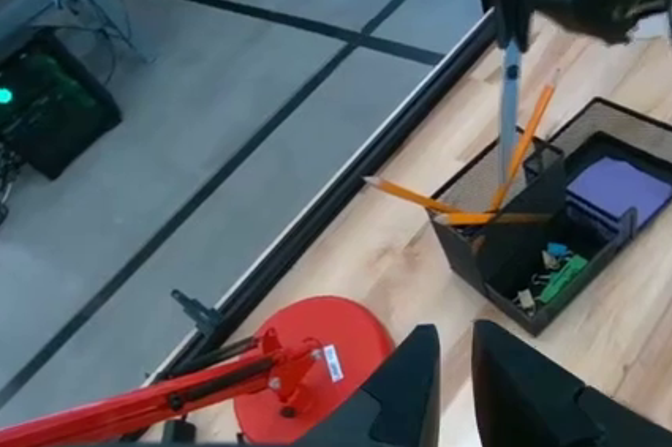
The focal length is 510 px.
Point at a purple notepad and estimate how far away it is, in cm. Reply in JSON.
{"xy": [614, 187], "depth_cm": 46.1}
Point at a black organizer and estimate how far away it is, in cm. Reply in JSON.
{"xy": [494, 251], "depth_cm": 41.6}
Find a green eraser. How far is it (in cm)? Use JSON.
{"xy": [574, 266], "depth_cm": 42.3}
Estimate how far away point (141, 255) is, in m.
1.92
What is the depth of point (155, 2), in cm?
315.2
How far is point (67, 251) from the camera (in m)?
2.07
